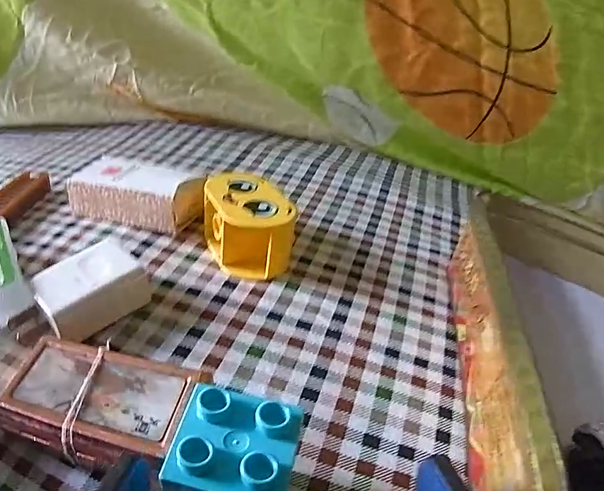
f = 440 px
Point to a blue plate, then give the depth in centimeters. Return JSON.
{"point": null, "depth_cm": null}
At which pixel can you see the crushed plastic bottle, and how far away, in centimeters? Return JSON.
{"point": null, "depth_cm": null}
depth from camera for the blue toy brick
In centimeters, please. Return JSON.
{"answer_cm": 9.5}
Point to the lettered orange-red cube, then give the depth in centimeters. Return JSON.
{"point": null, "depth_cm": null}
